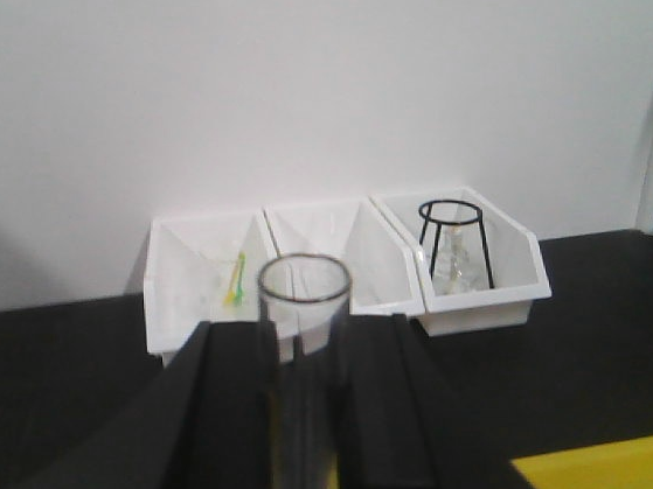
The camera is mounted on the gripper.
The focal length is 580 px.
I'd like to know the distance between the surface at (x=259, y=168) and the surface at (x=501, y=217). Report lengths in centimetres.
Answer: 34.0
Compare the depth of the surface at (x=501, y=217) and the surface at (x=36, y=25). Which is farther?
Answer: surface at (x=501, y=217)
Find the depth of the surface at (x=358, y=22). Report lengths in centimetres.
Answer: 76.0
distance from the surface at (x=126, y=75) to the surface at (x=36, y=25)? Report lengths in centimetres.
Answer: 11.5
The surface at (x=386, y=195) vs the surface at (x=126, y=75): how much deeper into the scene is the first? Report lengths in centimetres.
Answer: 16.3
